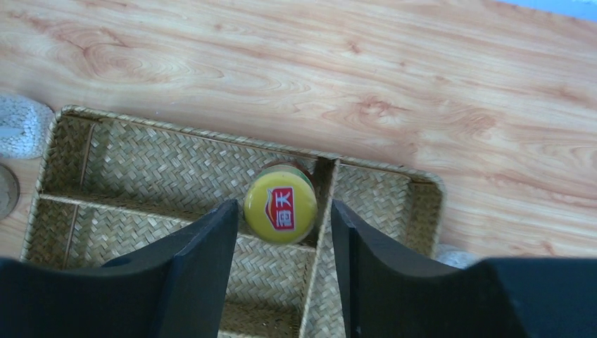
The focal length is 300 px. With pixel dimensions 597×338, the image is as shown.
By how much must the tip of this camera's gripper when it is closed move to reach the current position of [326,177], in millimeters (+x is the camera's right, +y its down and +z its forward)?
(35, -9, 143)

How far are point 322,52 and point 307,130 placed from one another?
88 millimetres

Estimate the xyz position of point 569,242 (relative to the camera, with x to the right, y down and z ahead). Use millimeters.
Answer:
(305, 84, 333)

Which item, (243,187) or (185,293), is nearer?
(185,293)

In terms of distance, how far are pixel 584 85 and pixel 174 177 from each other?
0.467 m

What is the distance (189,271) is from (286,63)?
11.08 inches

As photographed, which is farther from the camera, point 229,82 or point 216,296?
point 229,82

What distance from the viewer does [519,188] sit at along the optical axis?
13.12 inches

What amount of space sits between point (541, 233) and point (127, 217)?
0.451 m

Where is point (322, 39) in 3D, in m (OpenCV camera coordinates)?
(0.029, -0.140, 0.330)

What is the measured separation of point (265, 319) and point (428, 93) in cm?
29.3

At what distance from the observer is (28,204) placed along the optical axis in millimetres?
314

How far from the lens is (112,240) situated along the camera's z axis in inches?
12.39

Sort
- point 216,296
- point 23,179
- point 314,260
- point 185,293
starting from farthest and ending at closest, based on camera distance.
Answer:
point 23,179 > point 314,260 > point 216,296 > point 185,293

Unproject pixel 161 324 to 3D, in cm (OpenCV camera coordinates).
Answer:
(-3.1, 3.6, 6.9)

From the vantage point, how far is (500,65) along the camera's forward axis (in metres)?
0.337

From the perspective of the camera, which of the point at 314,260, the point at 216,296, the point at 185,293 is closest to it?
the point at 185,293

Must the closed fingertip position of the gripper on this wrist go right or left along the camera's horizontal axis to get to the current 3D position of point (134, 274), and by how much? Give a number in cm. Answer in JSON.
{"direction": "left", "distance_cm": 2.5}

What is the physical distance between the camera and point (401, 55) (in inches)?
13.10

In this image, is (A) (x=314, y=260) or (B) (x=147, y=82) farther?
(B) (x=147, y=82)

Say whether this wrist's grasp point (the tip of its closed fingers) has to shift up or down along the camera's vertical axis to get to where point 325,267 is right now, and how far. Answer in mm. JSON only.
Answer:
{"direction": "down", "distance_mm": 87}

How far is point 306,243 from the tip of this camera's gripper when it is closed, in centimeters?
13.5

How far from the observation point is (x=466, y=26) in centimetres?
33.7

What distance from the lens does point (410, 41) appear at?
334 mm

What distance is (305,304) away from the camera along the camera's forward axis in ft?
0.885

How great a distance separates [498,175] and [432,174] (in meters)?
0.123

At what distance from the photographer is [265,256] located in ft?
1.047
